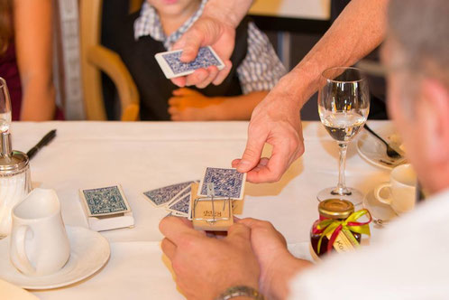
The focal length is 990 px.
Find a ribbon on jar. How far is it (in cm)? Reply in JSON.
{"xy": [342, 226], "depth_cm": 106.1}
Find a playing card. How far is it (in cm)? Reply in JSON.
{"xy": [187, 68], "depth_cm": 152.0}
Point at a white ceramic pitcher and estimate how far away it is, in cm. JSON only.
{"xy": [39, 234], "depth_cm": 105.6}
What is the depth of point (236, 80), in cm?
188.0
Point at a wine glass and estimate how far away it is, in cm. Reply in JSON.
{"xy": [343, 119], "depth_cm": 122.7}
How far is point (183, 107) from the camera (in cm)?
183.7
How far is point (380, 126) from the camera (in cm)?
142.3
